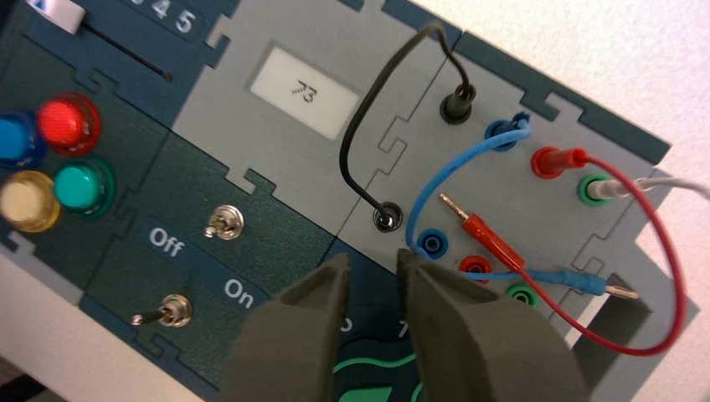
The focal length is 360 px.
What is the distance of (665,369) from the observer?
0.231 meters

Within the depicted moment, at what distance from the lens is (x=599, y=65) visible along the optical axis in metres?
0.230

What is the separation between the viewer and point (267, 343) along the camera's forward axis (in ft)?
0.234

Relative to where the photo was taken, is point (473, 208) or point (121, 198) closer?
point (473, 208)

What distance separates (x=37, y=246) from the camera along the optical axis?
0.192 m

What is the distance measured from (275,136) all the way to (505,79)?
0.108 m

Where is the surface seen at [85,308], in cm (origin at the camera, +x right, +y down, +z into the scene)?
(-14.4, 5.9, 19.0)

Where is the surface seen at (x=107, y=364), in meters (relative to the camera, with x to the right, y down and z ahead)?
(-0.201, 0.136, 0.289)

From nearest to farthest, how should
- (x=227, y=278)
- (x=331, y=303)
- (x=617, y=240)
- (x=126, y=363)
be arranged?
(x=331, y=303)
(x=617, y=240)
(x=227, y=278)
(x=126, y=363)

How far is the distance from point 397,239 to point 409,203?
0.018 m

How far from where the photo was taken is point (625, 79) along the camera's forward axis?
228 mm

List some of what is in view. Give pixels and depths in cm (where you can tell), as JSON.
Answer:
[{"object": "black wire", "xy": [344, 154]}, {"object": "white wire", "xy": [682, 183]}, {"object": "blue wire", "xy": [436, 179]}, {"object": "red wire", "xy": [672, 260]}, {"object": "loose red plug", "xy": [481, 229], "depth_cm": 15.6}]

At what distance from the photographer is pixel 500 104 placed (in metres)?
0.157

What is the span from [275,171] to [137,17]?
10.6 cm

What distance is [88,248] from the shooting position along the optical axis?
0.188 m

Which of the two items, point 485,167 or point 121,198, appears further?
point 121,198

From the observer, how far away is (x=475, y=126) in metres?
0.159

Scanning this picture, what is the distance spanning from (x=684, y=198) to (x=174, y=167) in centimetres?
30.5
